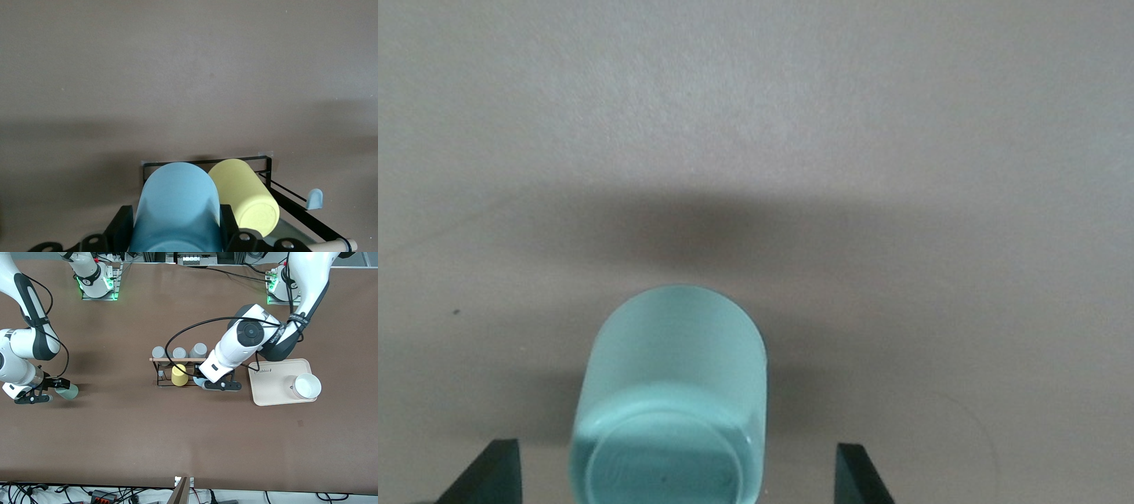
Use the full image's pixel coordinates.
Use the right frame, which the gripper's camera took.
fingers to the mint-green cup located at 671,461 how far ~1.4 centimetres
